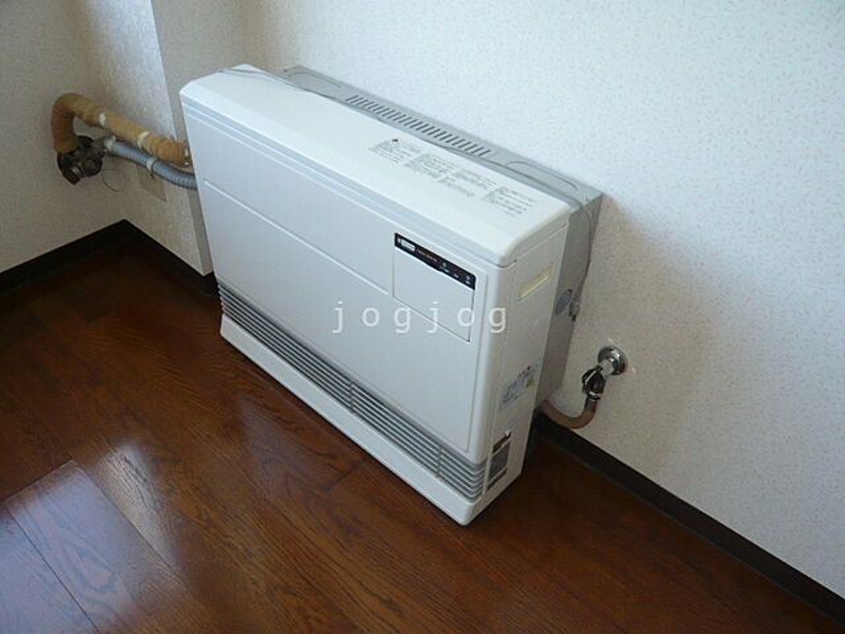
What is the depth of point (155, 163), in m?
1.599
